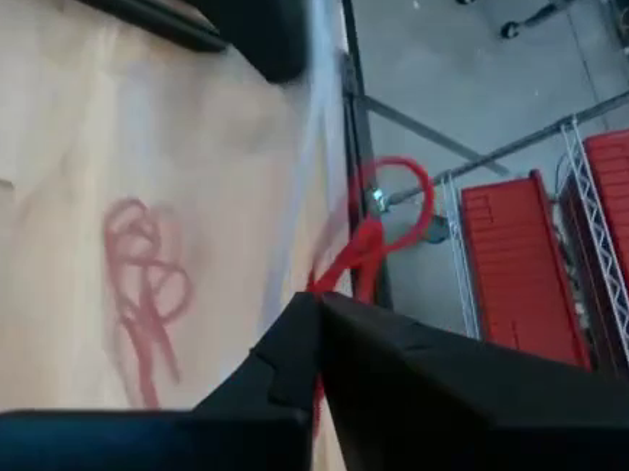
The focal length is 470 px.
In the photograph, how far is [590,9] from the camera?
4342 millimetres

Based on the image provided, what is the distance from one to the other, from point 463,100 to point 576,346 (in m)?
1.795

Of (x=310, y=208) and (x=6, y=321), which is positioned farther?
(x=310, y=208)

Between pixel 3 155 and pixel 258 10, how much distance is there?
26.5cm

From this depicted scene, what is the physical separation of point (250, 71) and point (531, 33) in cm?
397.5

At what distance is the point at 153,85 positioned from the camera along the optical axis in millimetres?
392

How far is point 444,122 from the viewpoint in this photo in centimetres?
240.4

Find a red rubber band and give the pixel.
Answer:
(385, 210)

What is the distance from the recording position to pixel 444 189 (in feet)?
4.719

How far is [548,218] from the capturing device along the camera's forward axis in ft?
4.229

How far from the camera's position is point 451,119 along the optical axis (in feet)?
8.135

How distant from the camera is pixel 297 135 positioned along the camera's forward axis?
1.644 ft

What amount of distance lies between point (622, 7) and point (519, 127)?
2026 millimetres

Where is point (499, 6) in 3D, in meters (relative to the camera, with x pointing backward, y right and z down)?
(-3.501, 1.327, -1.658)

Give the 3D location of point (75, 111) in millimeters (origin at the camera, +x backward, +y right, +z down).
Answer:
(-336, -180, -93)

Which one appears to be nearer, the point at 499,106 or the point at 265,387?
the point at 265,387

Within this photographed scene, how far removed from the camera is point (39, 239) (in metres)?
0.293

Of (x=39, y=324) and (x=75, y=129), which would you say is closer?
(x=39, y=324)
